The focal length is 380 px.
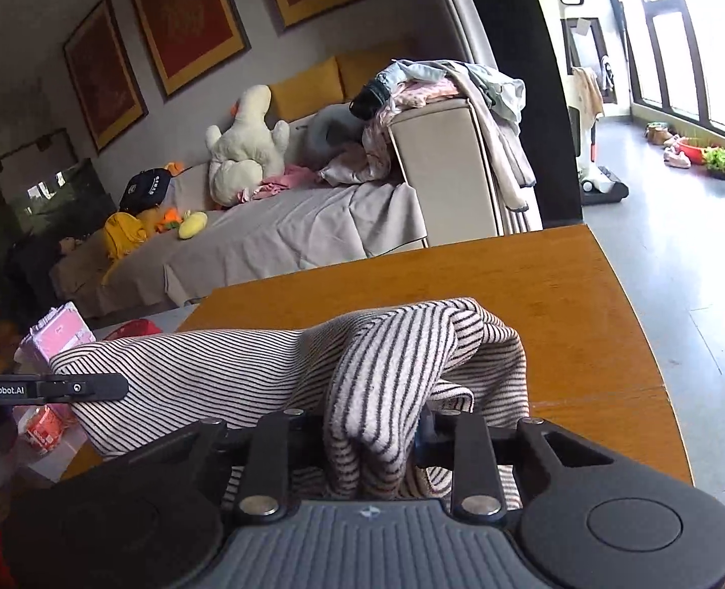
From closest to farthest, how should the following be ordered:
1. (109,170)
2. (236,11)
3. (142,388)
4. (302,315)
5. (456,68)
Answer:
(142,388)
(302,315)
(456,68)
(236,11)
(109,170)

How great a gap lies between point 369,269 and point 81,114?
125.12 inches

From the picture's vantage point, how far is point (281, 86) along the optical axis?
1.694 meters

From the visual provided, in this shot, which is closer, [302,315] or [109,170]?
[302,315]

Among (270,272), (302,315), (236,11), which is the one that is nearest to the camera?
(302,315)

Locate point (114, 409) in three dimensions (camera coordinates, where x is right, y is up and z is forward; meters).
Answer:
(-0.158, -0.071, 0.193)

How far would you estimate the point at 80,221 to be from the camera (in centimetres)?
225.1

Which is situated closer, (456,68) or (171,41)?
(456,68)

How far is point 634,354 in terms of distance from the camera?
9.03 inches

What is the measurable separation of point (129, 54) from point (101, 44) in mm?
354

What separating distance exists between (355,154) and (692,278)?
1.353m

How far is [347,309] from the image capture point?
1.395 ft

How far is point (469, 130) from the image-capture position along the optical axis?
3.054 feet

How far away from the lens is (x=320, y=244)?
122.7cm

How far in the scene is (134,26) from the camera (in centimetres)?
169.7

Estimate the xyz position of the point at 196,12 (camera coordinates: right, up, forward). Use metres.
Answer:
(-0.996, 1.684, 1.607)

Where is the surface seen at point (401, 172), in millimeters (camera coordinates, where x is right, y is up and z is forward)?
(112, 354, 1052)

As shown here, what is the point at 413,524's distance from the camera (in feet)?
0.168

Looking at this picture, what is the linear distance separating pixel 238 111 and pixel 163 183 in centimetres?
75.3

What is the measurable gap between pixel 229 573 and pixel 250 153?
185.5 centimetres

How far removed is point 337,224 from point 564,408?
1022 mm

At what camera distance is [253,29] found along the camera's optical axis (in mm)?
1628

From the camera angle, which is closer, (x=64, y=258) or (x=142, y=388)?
(x=142, y=388)
